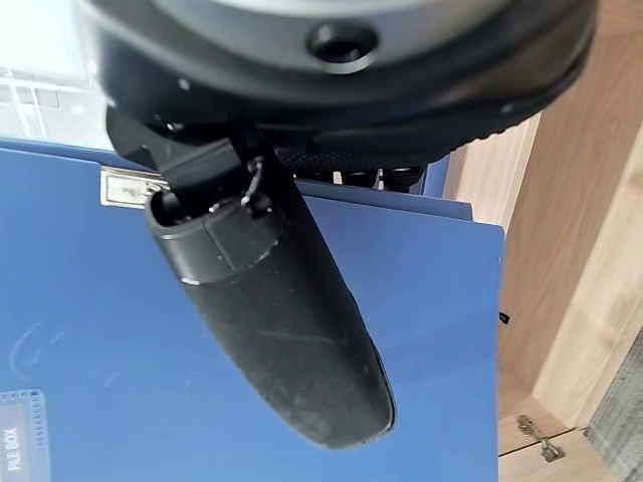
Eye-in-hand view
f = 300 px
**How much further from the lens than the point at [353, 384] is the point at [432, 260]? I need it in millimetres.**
59

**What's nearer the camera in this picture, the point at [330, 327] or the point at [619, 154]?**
point at [330, 327]

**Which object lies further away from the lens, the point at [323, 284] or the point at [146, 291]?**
point at [146, 291]

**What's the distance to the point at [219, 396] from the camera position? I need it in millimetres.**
136

